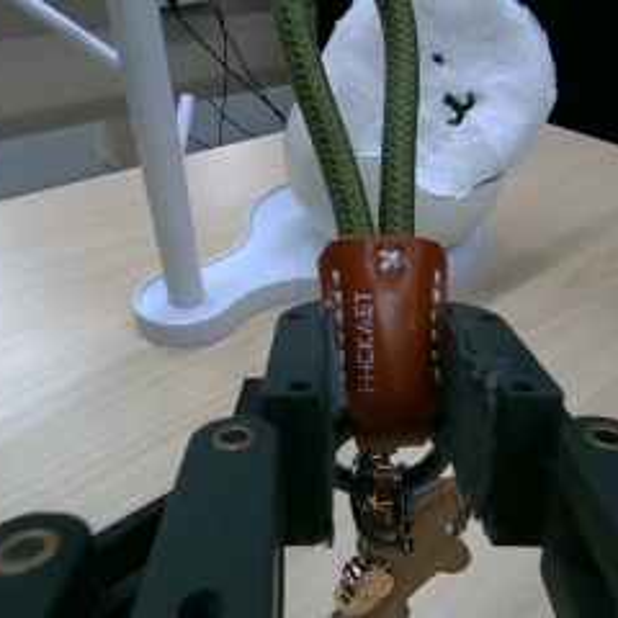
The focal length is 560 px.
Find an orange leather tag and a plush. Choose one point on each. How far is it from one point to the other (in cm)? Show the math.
Orange leather tag: pixel (382, 271), depth ≈ 9.8 cm
Plush: pixel (485, 52), depth ≈ 31.3 cm
Difference across the image ≈ 15.6 cm
Depth difference = 31.3 − 9.8 = 21.5 cm
Straight-line distance = √(difference across the image² + depth difference²) = √(15.6² + 21.5²) = 26.6 cm
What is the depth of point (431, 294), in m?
0.101
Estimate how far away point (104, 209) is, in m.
0.423
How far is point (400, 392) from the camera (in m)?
0.096
